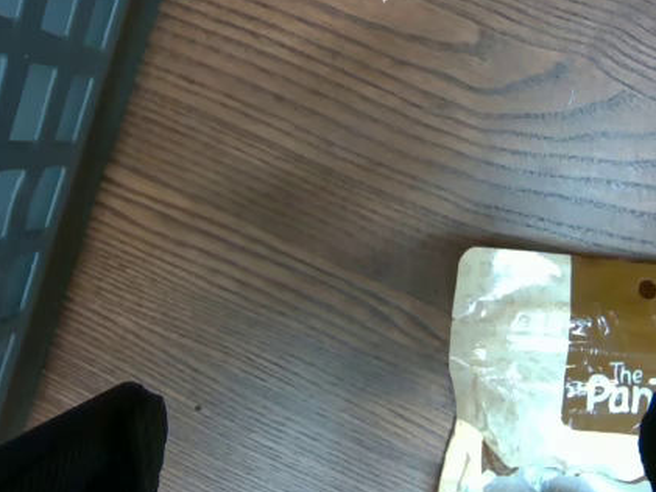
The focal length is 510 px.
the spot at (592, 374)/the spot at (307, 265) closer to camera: The spot at (592, 374)
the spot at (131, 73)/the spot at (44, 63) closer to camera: The spot at (44, 63)
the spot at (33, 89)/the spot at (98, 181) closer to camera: The spot at (33, 89)
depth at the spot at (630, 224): 20.9 centimeters
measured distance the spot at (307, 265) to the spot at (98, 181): 10.9 centimeters
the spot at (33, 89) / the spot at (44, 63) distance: 0.9 centimeters
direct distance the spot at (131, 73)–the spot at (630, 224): 23.7 centimeters
